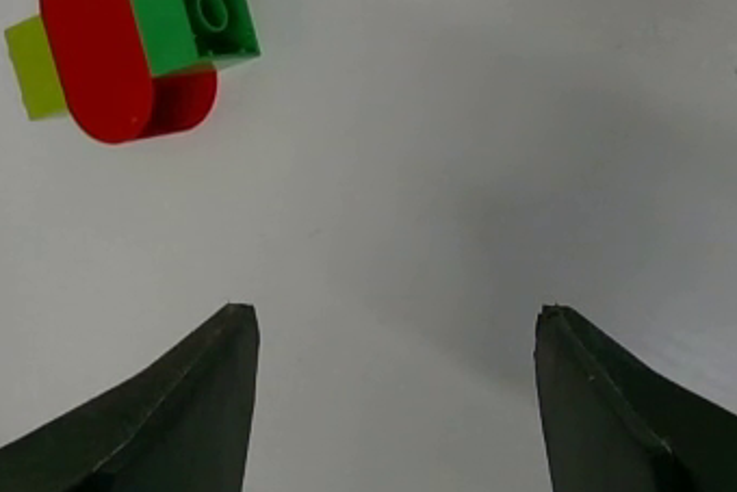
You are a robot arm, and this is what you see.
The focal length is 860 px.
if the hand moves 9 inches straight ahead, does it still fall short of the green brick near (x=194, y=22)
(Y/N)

N

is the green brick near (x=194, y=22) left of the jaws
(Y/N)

Y

